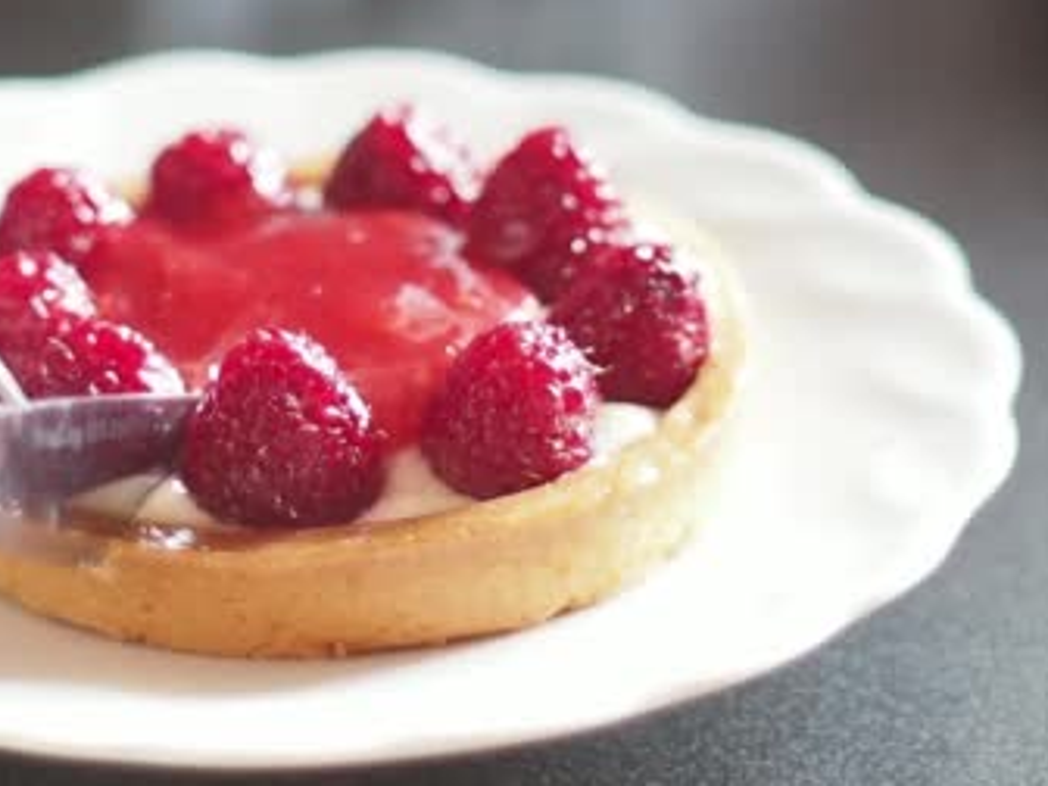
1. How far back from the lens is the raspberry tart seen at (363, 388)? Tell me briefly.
Maybe 45.2 cm.
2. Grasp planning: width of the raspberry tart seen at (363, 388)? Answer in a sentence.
I'd put it at 8.5 cm.
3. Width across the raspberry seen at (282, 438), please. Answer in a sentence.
I'd estimate 2.2 cm.
